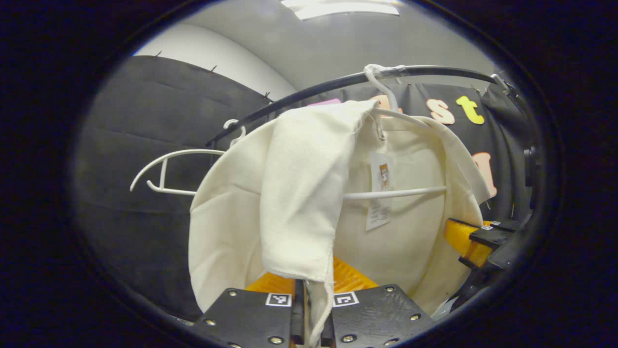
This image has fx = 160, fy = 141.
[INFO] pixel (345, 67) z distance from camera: 1.799 m.
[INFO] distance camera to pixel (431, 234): 0.153 m.
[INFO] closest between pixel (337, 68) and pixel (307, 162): Pixel (307, 162).
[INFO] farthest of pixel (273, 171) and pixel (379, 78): Pixel (379, 78).
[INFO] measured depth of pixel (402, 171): 0.179 m.
